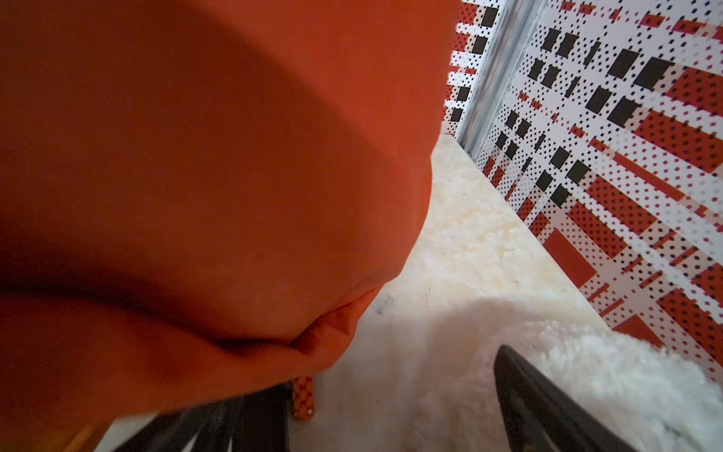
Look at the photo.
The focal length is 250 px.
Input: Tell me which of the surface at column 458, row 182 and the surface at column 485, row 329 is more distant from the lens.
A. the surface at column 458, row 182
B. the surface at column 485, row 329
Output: A
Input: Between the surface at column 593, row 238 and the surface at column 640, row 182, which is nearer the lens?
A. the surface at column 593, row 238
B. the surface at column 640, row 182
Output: B
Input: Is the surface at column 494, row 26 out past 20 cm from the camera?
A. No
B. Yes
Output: B
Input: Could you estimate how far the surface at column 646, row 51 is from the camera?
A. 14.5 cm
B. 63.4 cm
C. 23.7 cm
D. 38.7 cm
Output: C
